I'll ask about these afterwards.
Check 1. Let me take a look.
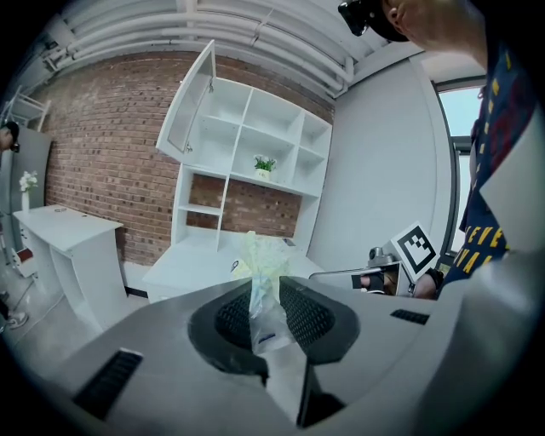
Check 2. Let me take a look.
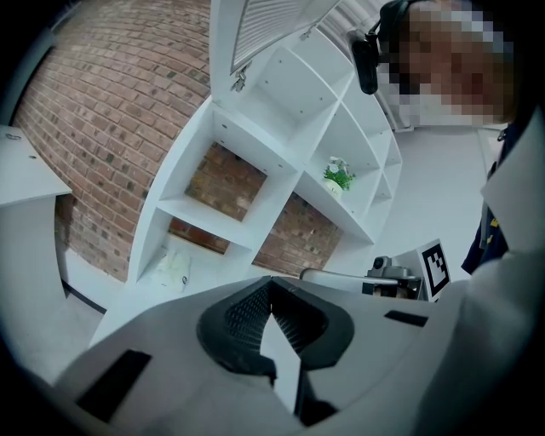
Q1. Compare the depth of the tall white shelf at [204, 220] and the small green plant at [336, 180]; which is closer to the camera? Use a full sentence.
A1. From the camera's viewpoint, the closer of the tall white shelf at [204, 220] and the small green plant at [336, 180] is the tall white shelf.

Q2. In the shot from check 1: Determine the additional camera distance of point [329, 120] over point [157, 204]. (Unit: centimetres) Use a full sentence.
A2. The additional distance from the camera to point [329, 120], beyond point [157, 204], is 46.6 cm.

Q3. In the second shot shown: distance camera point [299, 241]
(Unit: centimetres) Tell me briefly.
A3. Measured from the camera, point [299, 241] is 82.6 cm away.

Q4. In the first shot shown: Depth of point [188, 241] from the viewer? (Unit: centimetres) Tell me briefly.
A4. In camera coordinates, point [188, 241] has a depth of 79.3 cm.

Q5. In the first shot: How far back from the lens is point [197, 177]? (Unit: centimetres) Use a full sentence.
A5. The estimated depth of point [197, 177] from the camera is 93.4 cm.

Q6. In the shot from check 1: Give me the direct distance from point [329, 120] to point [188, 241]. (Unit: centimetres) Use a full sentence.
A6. The vector from point [329, 120] to point [188, 241] has a length of 195.5 cm.

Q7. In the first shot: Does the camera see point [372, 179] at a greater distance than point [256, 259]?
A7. yes

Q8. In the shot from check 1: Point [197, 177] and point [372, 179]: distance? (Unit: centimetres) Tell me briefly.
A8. Between point [197, 177] and point [372, 179], the distance is 144.9 cm.

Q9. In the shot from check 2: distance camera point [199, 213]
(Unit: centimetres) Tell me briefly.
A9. The range from the camera to point [199, 213] is 32.6 cm.

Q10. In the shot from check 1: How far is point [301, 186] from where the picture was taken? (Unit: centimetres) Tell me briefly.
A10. The distance between the lens and point [301, 186] is 117.5 cm.

